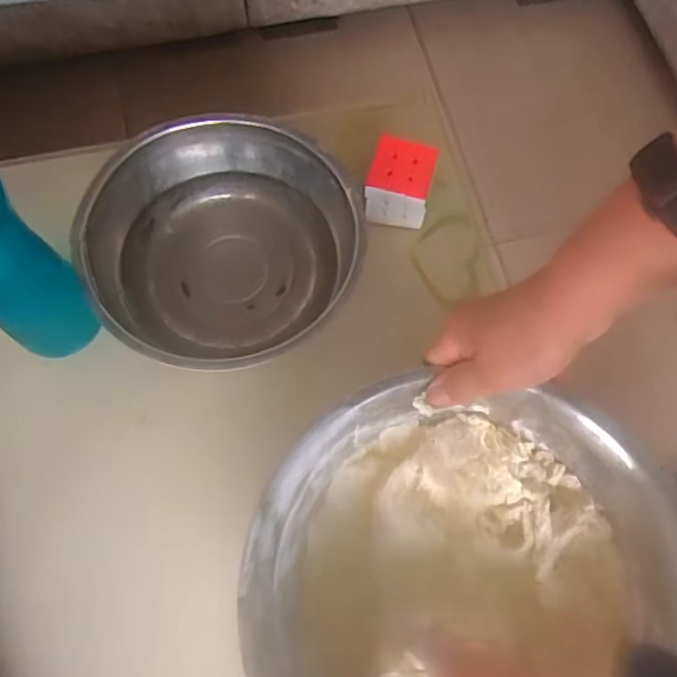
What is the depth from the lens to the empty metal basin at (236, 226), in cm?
51.6
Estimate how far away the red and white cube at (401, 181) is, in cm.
55.7
